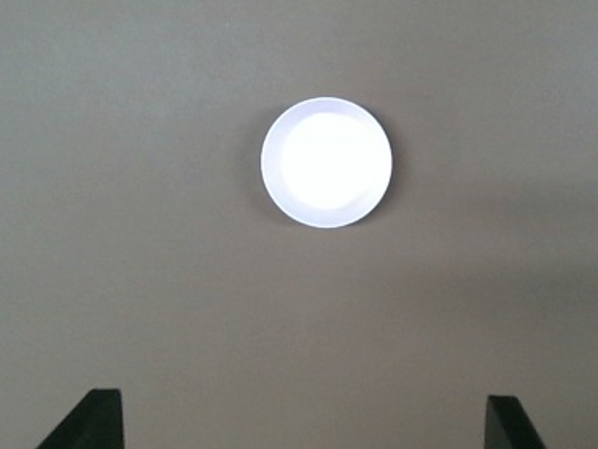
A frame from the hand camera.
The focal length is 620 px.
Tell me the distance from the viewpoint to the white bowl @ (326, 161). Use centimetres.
about 60.1 cm
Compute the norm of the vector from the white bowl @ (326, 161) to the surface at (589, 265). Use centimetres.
about 27.8 cm
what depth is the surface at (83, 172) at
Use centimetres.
about 62.6 cm
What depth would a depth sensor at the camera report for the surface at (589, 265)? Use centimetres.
about 59.0 cm
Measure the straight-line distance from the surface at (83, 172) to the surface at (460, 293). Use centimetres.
about 39.3 cm
